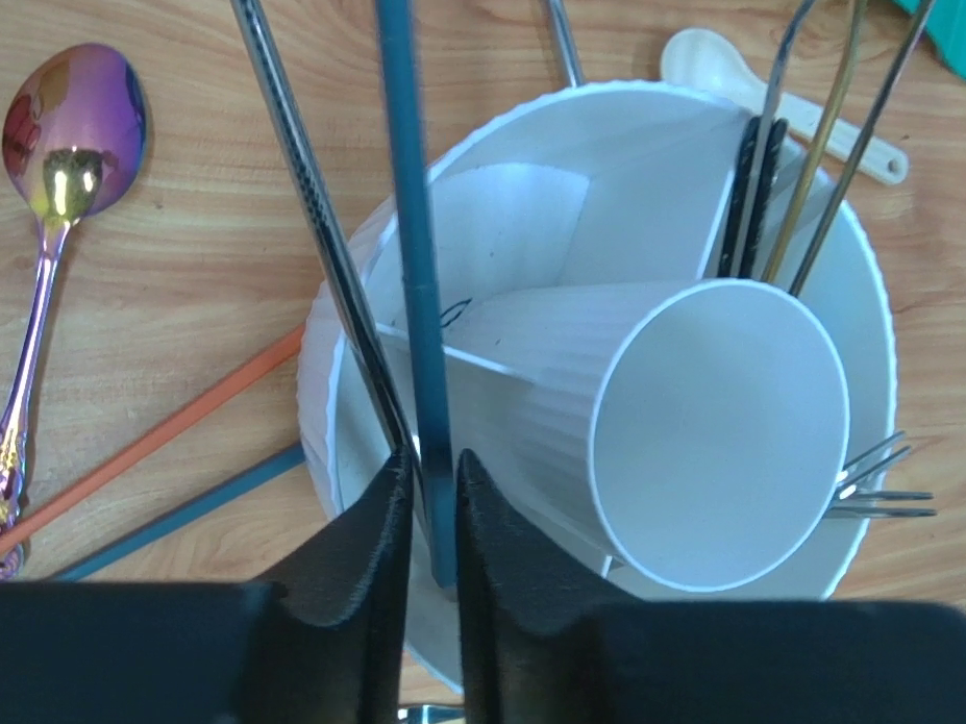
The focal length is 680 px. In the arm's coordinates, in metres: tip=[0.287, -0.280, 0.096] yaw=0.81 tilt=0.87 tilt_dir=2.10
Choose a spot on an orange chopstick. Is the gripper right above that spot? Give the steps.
Orange chopstick: at (151, 445)
Spot straight below the gripper: (356, 425)
Error right in the picture ≈ -0.065 m
Error up in the picture ≈ -0.004 m
Picture right, in the arm's axes = (cos(yaw), sin(yaw)) = (cos(0.81), sin(0.81)) = (0.689, 0.724)
Picture up, in the arm's axes = (-sin(yaw), cos(yaw)) = (-0.724, 0.689)
Move = error right * picture right + error up * picture up = -0.065 * (0.689, 0.724) + (-0.004) * (-0.724, 0.689) = (-0.042, -0.050) m
Target = tip + move = (0.287, -0.280) + (-0.042, -0.050) = (0.245, -0.330) m
Length of the move = sqrt((-0.042)^2 + (-0.050)^2) = 0.065 m
Lined up (within 0.02 m)? 0.065 >= 0.02, so no
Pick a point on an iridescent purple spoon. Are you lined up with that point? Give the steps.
Iridescent purple spoon: at (57, 172)
Spot straight below the gripper: (356, 425)
Error right in the picture ≈ -0.087 m
Error up in the picture ≈ 0.074 m
Picture right, in the arm's axes = (cos(yaw), sin(yaw)) = (cos(0.81), sin(0.81)) = (0.689, 0.724)
Picture up, in the arm's axes = (-sin(yaw), cos(yaw)) = (-0.724, 0.689)
Move = error right * picture right + error up * picture up = -0.087 * (0.689, 0.724) + 0.074 * (-0.724, 0.689) = (-0.114, -0.012) m
Target = tip + move = (0.287, -0.280) + (-0.114, -0.012) = (0.173, -0.292) m
Length of the move = sqrt((-0.114)^2 + (-0.012)^2) = 0.115 m
Lined up (within 0.02 m)? 0.115 >= 0.02, so no
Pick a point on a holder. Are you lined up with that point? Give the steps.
Holder: at (865, 297)
Spot straight below the gripper: (356, 425)
Error right in the picture ≈ 0.117 m
Error up in the picture ≈ 0.041 m
Picture right, in the arm's axes = (cos(yaw), sin(yaw)) = (cos(0.81), sin(0.81)) = (0.689, 0.724)
Picture up, in the arm's axes = (-sin(yaw), cos(yaw)) = (-0.724, 0.689)
Move = error right * picture right + error up * picture up = 0.117 * (0.689, 0.724) + 0.041 * (-0.724, 0.689) = (0.051, 0.113) m
Target = tip + move = (0.287, -0.280) + (0.051, 0.113) = (0.338, -0.167) m
Length of the move = sqrt(0.051^2 + 0.113^2) = 0.124 m
Lined up (within 0.02 m)? 0.124 >= 0.02, so no
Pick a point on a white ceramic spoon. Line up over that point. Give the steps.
White ceramic spoon: at (731, 70)
Spot straight below the gripper: (356, 425)
Error right in the picture ≈ 0.138 m
Error up in the picture ≈ 0.132 m
Picture right, in the arm's axes = (cos(yaw), sin(yaw)) = (cos(0.81), sin(0.81)) = (0.689, 0.724)
Picture up, in the arm's axes = (-sin(yaw), cos(yaw)) = (-0.724, 0.689)
Move = error right * picture right + error up * picture up = 0.138 * (0.689, 0.724) + 0.132 * (-0.724, 0.689) = (0.000, 0.191) m
Target = tip + move = (0.287, -0.280) + (0.000, 0.191) = (0.287, -0.089) m
Length of the move = sqrt(0.000^2 + 0.191^2) = 0.191 m
Lined up before moving (within 0.02 m)? 0.191 >= 0.02, so no
